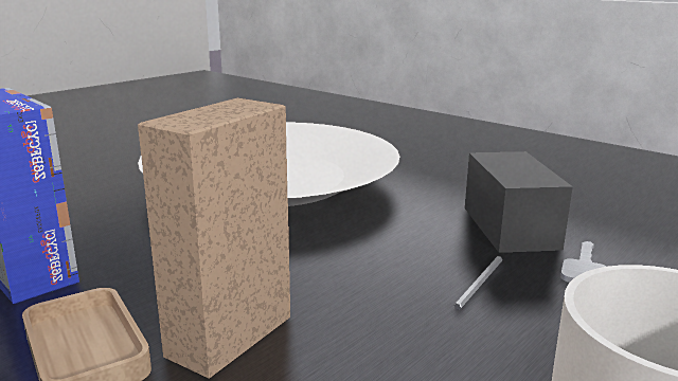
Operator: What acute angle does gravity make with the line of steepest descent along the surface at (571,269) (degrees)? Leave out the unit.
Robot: 90
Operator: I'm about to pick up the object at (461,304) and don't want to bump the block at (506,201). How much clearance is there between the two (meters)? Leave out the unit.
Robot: 0.012
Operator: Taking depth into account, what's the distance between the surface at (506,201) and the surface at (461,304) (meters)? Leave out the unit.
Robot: 0.081
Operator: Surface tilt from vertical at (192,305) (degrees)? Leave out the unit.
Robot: 0
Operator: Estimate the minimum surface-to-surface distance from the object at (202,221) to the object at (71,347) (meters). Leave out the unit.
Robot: 0.006
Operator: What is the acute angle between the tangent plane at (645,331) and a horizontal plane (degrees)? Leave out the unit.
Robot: 90
